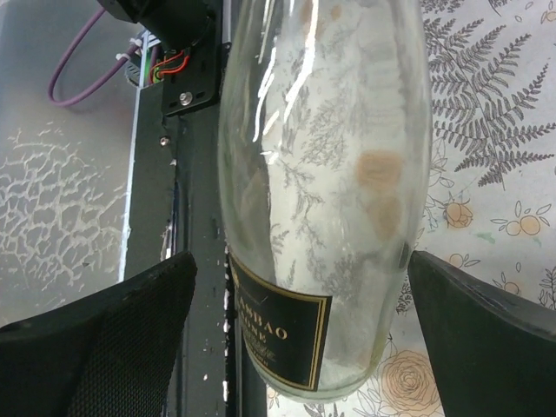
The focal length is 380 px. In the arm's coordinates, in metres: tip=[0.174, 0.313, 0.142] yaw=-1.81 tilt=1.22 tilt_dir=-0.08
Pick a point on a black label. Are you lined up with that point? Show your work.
Black label: pixel (284, 316)
Where the gripper would land if it went straight down: (303, 258)
Error right in the image ≈ -0.008 m
Error up in the image ≈ -0.022 m
Image right, in the arm's axes = (cos(yaw), sin(yaw)) = (cos(-1.81), sin(-1.81)) = (-0.237, -0.972)
Image up, in the arm's axes = (-sin(yaw), cos(yaw)) = (0.972, -0.237)
Move = error right × image right + error up × image up = -0.008 × (-0.237, -0.972) + (-0.022) × (0.972, -0.237) = (-0.019, 0.013) m
New position = tip + move = (0.174, 0.313) + (-0.019, 0.013) = (0.155, 0.326) m
Distance to move = √((-0.019)² + 0.013²) = 0.023 m
Lined up (within 0.02 m)? 0.023 ≥ 0.02, so no
